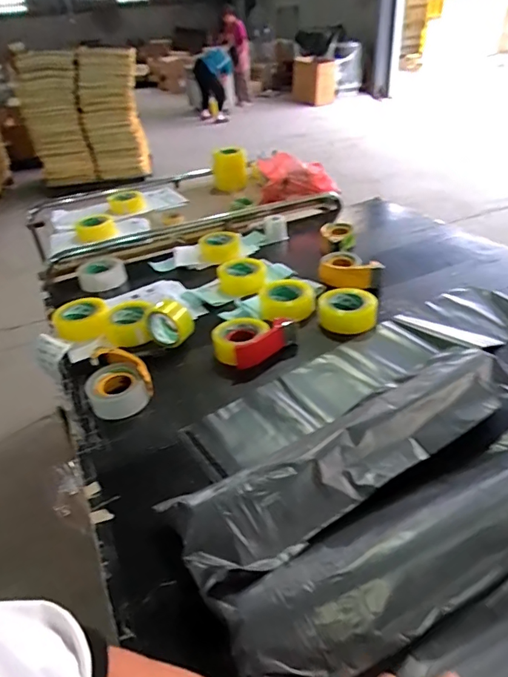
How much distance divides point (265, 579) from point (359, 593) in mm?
106

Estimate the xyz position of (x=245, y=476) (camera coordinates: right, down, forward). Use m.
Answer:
(-0.012, 0.192, 0.650)

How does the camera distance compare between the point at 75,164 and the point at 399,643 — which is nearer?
the point at 399,643

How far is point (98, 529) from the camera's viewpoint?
0.667 meters

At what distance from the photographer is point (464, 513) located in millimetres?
586

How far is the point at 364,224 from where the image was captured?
1548 millimetres

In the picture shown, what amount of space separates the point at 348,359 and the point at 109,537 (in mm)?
566

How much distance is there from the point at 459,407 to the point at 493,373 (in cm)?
10.6

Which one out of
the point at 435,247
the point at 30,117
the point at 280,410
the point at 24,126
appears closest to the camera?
the point at 280,410

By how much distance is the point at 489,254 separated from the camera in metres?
1.315

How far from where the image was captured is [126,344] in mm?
1030

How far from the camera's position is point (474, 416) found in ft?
2.452

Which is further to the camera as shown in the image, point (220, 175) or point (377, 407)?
point (220, 175)

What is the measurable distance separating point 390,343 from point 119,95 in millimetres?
2132

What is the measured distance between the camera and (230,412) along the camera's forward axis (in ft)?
2.799

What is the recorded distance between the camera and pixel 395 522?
1.936 feet

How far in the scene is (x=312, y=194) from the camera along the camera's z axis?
162.5 centimetres

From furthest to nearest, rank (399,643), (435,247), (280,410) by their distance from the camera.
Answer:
1. (435,247)
2. (280,410)
3. (399,643)

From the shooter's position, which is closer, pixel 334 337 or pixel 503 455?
pixel 503 455

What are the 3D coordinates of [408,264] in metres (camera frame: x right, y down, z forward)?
(0.430, -0.204, 1.296)

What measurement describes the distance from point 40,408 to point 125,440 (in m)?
1.580

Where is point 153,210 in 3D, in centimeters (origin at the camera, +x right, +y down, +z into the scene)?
(-32.9, -42.1, 153.2)

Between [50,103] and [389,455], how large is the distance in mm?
2120
